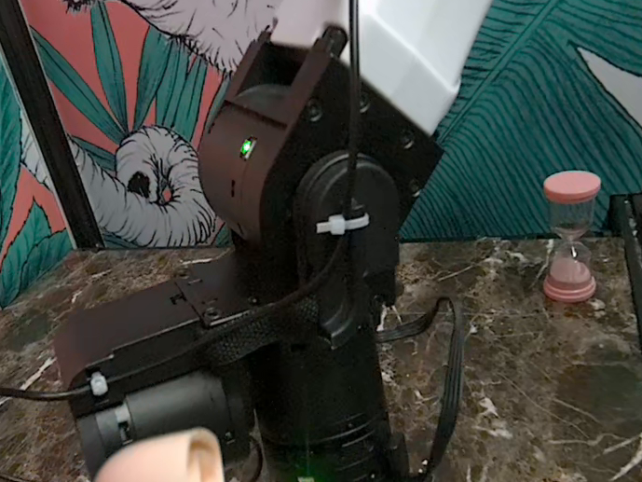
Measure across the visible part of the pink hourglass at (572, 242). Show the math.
Actual size ≈ 11.1 cm
Opposite edges: (572, 171), (572, 302)
Apparent size = 302 - 171 = 131 px
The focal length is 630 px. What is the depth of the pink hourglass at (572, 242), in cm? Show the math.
Distance from the camera = focal length · actual size / apparent size = 630 · 11.1 / 131 = 53.4 cm
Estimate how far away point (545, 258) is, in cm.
63.4
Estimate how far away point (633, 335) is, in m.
0.514
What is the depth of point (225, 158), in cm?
23.0
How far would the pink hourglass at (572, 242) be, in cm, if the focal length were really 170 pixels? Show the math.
Distance from the camera = focal length · actual size / apparent size = 170 · 11.1 / 131 = 14.4 cm
